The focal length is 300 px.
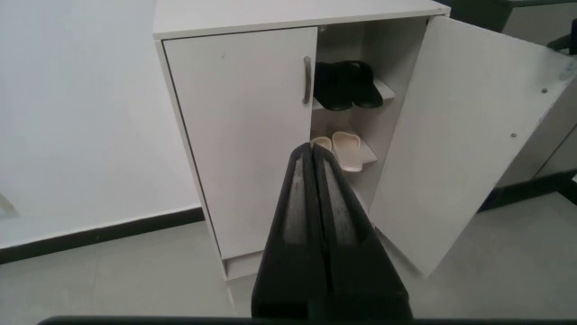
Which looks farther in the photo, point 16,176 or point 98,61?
point 16,176

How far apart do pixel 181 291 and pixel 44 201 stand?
48.0 centimetres

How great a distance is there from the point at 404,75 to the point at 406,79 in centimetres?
1.2

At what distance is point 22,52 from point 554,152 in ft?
5.285

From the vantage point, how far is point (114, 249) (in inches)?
39.61

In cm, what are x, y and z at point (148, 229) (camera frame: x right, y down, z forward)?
(-49.3, 22.4, 105.0)

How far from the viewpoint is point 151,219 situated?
102.6 centimetres

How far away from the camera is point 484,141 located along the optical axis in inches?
22.96

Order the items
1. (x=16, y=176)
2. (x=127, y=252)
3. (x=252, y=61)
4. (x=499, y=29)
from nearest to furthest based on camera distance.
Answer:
1. (x=252, y=61)
2. (x=499, y=29)
3. (x=16, y=176)
4. (x=127, y=252)

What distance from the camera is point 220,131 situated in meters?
0.546

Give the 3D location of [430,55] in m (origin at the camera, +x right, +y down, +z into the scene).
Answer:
(0.286, -0.222, 0.594)

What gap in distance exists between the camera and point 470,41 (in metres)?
0.524

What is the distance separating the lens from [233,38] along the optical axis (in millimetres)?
446

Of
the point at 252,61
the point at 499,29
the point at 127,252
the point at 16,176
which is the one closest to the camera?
the point at 252,61

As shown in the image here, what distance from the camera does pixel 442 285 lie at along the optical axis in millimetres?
973

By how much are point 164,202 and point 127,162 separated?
8.03 inches

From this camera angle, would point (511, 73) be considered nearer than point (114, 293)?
Yes

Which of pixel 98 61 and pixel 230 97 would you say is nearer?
pixel 230 97

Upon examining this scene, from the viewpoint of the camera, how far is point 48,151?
769 millimetres

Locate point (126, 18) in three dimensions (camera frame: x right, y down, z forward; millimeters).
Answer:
(-343, -314, 630)

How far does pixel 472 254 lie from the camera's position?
3.508 ft

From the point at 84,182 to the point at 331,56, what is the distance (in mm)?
799

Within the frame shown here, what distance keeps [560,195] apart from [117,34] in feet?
5.641
